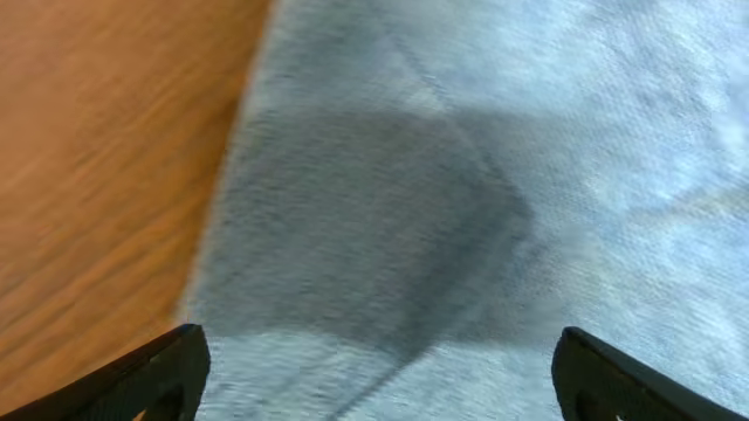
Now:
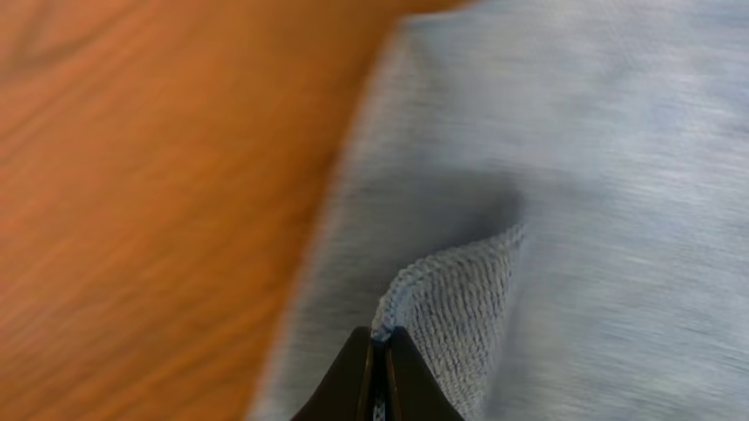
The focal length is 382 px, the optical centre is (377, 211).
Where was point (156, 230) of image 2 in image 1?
[69, 142]
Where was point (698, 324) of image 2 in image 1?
[557, 180]
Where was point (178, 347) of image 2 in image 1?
[108, 251]
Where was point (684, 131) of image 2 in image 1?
[552, 22]
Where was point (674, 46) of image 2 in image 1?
out of view
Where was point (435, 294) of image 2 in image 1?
[348, 174]
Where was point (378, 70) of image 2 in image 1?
out of view
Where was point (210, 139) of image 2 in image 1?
[118, 45]
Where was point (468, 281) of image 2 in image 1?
[376, 160]
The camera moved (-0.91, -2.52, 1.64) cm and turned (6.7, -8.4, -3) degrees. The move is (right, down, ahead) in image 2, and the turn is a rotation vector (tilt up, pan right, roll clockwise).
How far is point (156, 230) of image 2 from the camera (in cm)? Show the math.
Same point in image 1: (69, 142)
Lens distortion: small
Without the rotation = (69, 142) rotated by (-6.7, 8.4, 3) degrees = (158, 179)
Parallax in y = 179 - 230 = -51 px
Pixels from centre = 179 - 211 = -32 px
Depth = (focal length × move down - pixels from centre × move ahead) / parallax = (382 × (-2.52) - (-32) × 1.64) / (-51) = (-962.64 - (-52.48)) / (-51) = -910.16 / (-51) = 17.8 cm
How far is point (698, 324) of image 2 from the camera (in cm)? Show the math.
Same point in image 1: (557, 180)
Lens distortion: small
Without the rotation = (557, 180) rotated by (-6.7, 8.4, 3) degrees = (631, 236)
Parallax in y = 236 - 324 = -88 px
Pixels from centre = 236 - 211 = 25 px
Depth = (focal length × move down - pixels from centre × move ahead) / parallax = (382 × (-2.52) - 25 × 1.64) / (-88) = (-962.64 - 41) / (-88) = -1003.64 / (-88) = 11.4 cm
